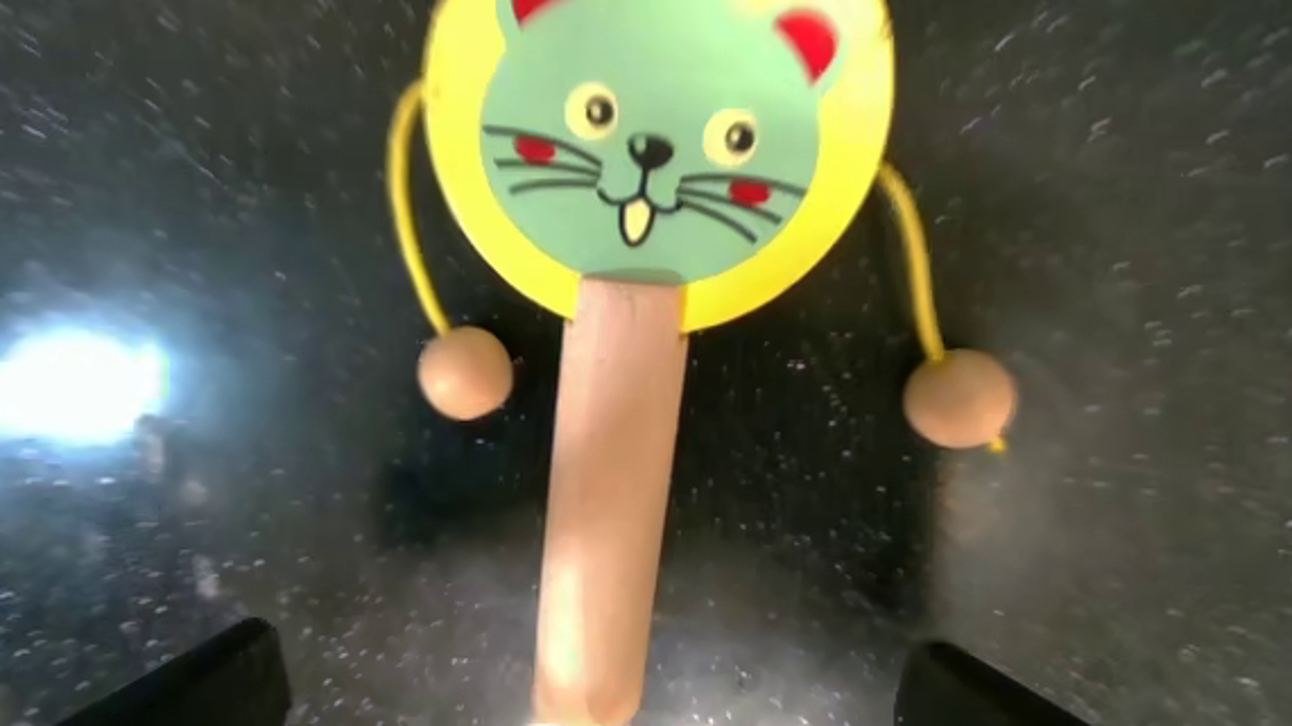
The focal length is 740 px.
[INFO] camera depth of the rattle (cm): 7.1
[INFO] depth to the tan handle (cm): 7.7
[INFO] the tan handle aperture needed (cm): 1.3
